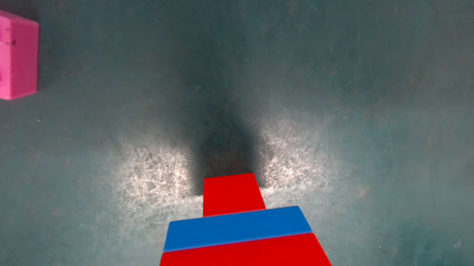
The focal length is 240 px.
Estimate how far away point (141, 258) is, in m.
0.161
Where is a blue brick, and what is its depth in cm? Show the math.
Pixel: (282, 222)
Edges: (166, 237), (304, 218)
Apparent size = √((304 - 166)² + (237 - 218)²) = 139 px
True size ≈ 5.6 cm
Depth = focal length · true size / apparent size = 240 · 5.6 / 139 = 9.7 cm
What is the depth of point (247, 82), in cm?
12.8
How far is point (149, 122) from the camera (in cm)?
12.9
